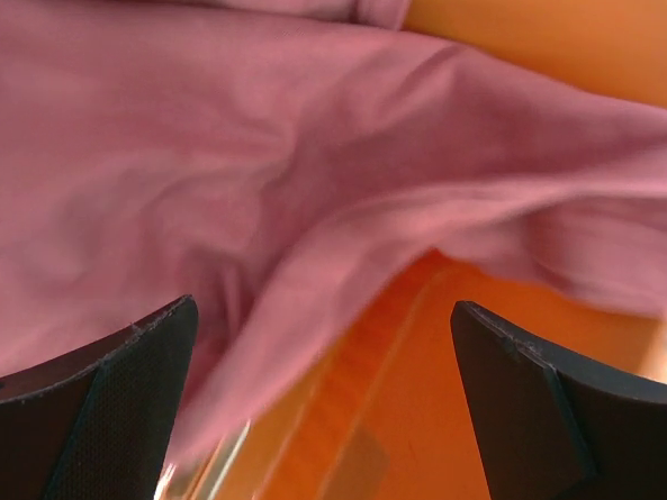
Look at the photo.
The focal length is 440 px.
> How far does the point at (59, 325) lie from the point of view of this shot? Use a full sentence.
From where the picture was taken, the point at (59, 325) is about 14.6cm away.
> what is the distance from camera to the point at (61, 233) minus the distance to the point at (107, 450)
Use a full sentence.
Compared with the point at (107, 450), the point at (61, 233) is farther from the lens by 5.7cm.
> Camera-wise, the point at (388, 436) or the point at (472, 43), which is closer? Use a full sentence.
Looking at the point at (388, 436) and the point at (472, 43), the camera sits closer to the point at (472, 43).
> How far into the scene is the point at (481, 226), counting from the camera? Use a full sentence.
In this image, the depth of the point at (481, 226) is roughly 17.5cm.
